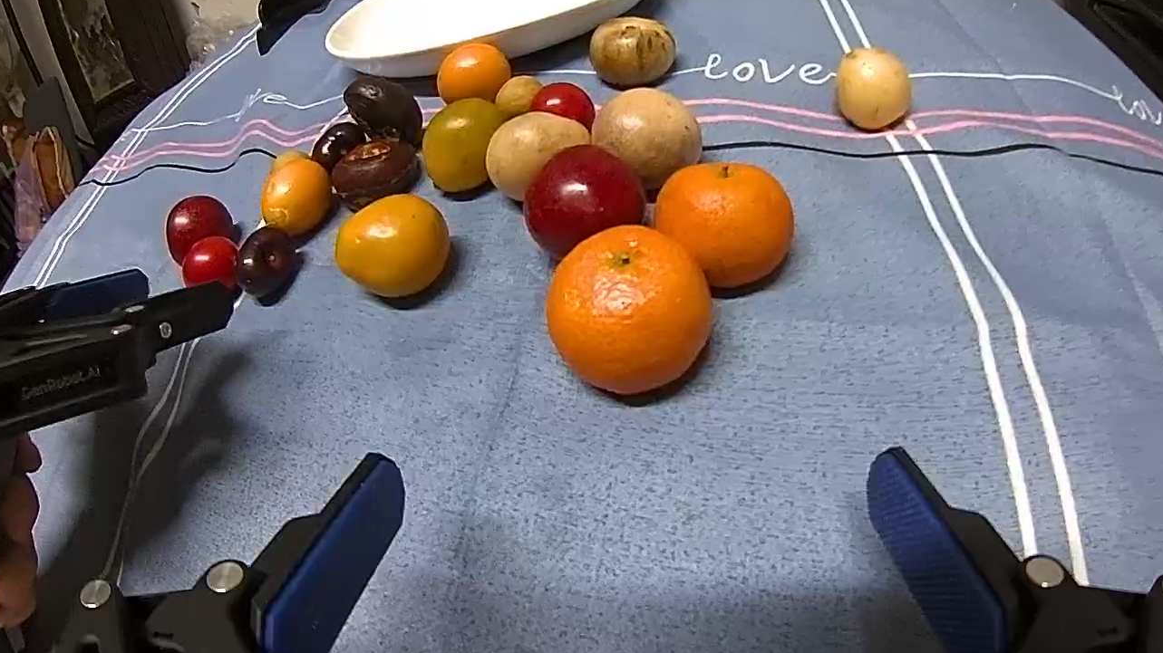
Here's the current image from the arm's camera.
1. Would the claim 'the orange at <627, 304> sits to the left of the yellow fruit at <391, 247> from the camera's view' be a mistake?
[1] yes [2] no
1
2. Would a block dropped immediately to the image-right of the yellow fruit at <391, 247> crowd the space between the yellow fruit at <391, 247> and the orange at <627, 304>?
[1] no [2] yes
2
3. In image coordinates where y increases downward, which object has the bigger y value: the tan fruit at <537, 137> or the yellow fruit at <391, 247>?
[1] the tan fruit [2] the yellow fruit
2
